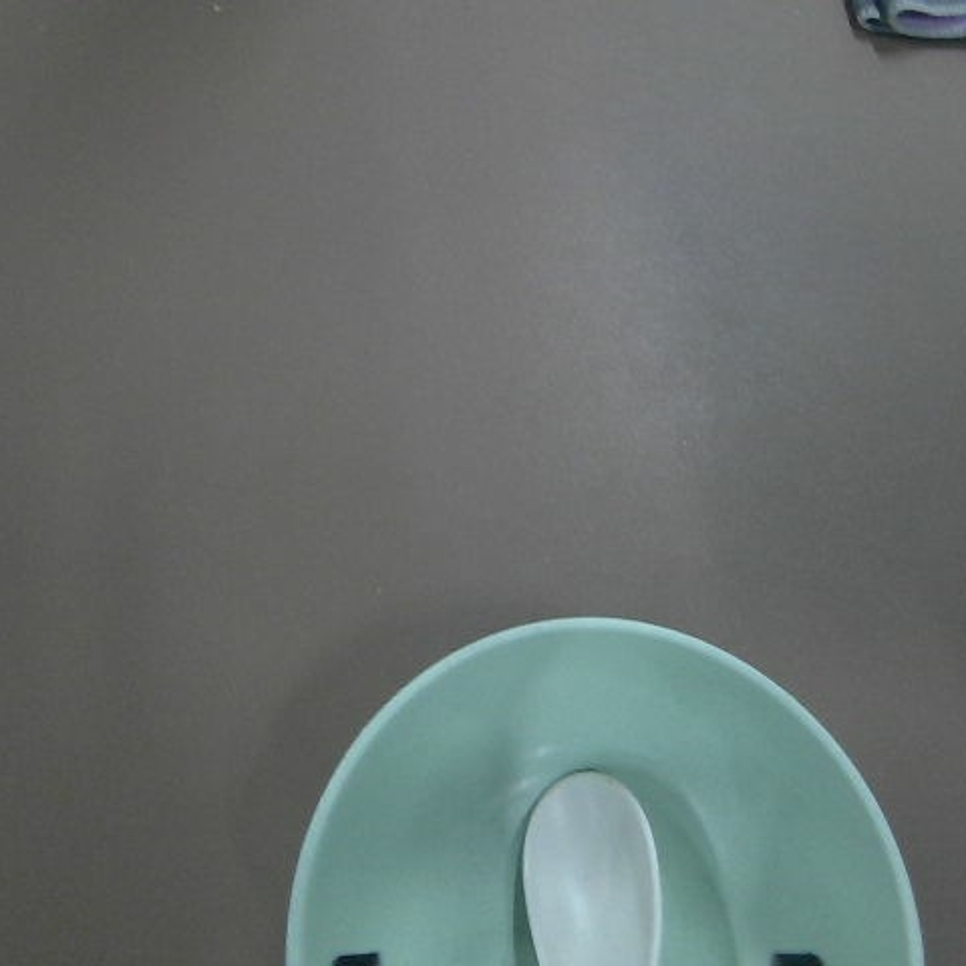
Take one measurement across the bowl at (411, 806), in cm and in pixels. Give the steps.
True size ≈ 12.3 cm
Opposite edges: (325, 791), (870, 791)
Apparent size = 870 − 325 = 545 px
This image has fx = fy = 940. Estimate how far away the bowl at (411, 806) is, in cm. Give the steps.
Distance = focal length × true size / apparent size = 940 × 12.3 / 545 = 21.2 cm
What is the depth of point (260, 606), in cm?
28.2
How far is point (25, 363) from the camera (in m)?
0.316
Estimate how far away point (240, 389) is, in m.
0.314
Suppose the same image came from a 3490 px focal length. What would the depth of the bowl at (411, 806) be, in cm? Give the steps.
Distance = focal length × true size / apparent size = 3490 × 12.3 / 545 = 78.8 cm
